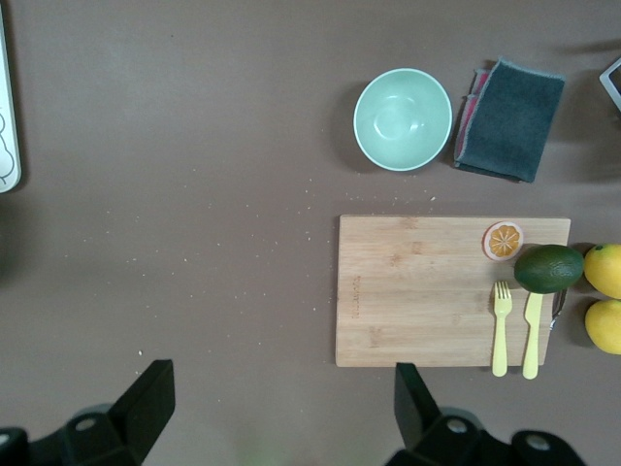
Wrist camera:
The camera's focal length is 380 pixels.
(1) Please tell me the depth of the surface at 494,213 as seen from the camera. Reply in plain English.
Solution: By my estimate, the surface at 494,213 is 21.1 in from the camera.
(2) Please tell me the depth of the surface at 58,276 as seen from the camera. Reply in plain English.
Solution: By my estimate, the surface at 58,276 is 21.8 in from the camera.
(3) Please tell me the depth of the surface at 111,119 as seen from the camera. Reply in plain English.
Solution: By my estimate, the surface at 111,119 is 19.7 in from the camera.
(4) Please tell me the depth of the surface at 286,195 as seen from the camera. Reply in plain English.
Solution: By my estimate, the surface at 286,195 is 20.8 in from the camera.
